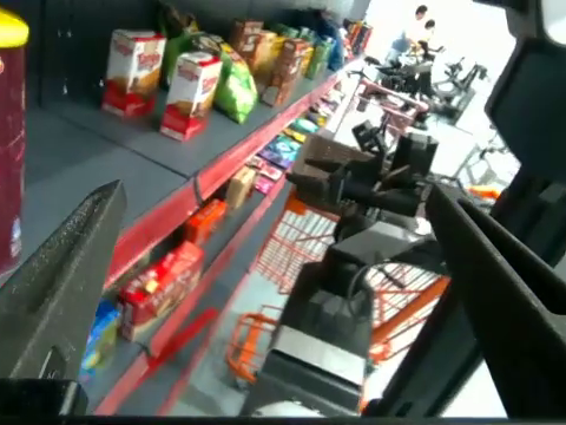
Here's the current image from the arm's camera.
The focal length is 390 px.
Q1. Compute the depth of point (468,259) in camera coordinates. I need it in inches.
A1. 4.4in.

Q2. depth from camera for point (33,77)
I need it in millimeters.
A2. 616mm.

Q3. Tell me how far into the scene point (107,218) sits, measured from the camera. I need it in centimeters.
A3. 10.3cm.

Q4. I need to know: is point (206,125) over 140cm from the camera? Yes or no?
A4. No.

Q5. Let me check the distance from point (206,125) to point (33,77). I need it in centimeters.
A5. 32.6cm.

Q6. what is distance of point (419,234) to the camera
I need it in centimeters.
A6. 65.0cm.

